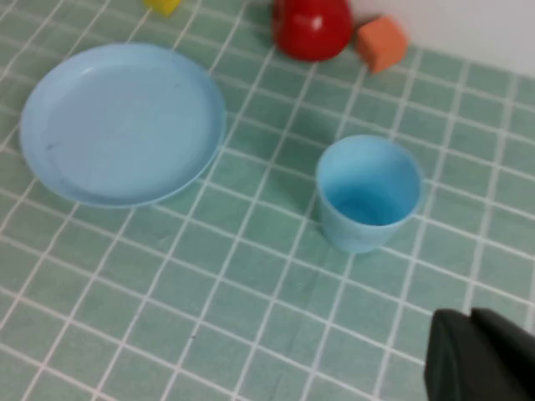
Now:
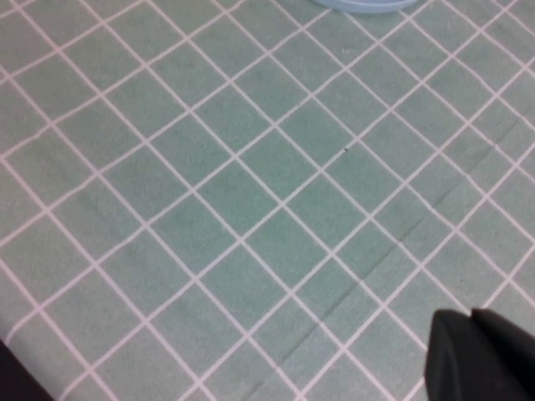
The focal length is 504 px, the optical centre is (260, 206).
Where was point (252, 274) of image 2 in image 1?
out of view
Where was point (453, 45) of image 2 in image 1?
[254, 189]
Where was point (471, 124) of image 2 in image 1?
[293, 258]
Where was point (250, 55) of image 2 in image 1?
[78, 286]
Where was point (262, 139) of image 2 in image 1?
[115, 365]
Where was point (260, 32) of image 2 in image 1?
[81, 260]
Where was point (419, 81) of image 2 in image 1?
[234, 238]
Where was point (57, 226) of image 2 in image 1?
out of view
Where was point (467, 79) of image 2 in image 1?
[275, 216]
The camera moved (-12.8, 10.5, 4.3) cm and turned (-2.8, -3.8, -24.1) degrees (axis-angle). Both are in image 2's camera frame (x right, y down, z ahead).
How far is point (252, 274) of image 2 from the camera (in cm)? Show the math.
Match in image 1: out of view, so can't triangulate
Depth ≈ 33.5 cm
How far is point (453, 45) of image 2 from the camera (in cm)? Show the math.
Match in image 1: (254, 189)
Lens distortion: small
Without the rotation = (254, 189) rotated by (2.8, 3.8, 24.1) degrees = (299, 171)
Disparity in x = 299 − 453 = -154 px
Pixels from centre = 299 − 260 = 39 px
Depth = (focal length × move right − pixels from centre × move ahead) / disparity = (504 × (-12.8) − 39 × 4.3) / (-154) = (-6451.2 − 167.7) / (-154) = -6618.9 / (-154) = 43.0 cm
